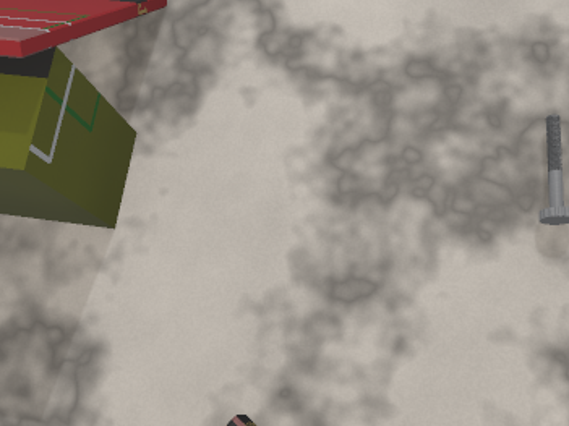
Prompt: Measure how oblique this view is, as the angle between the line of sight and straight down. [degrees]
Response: 19

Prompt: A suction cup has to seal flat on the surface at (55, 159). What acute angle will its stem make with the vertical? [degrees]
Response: 90

